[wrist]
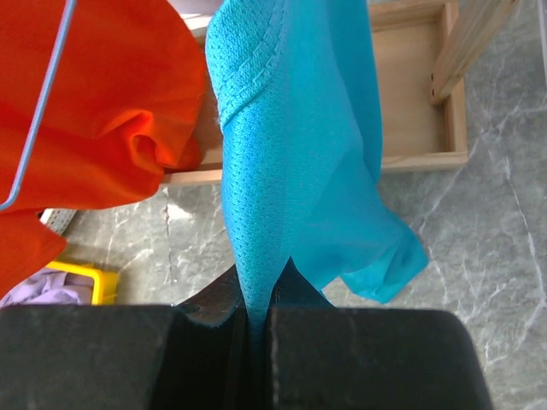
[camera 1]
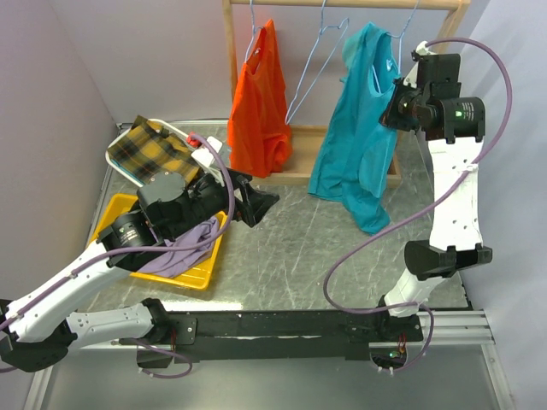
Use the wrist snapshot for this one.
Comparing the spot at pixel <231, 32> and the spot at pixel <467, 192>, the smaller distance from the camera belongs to the spot at pixel <231, 32>.
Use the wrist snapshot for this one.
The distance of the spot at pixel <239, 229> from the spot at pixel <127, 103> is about 43.0 cm.
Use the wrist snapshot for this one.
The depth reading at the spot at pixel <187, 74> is 51.0 cm.
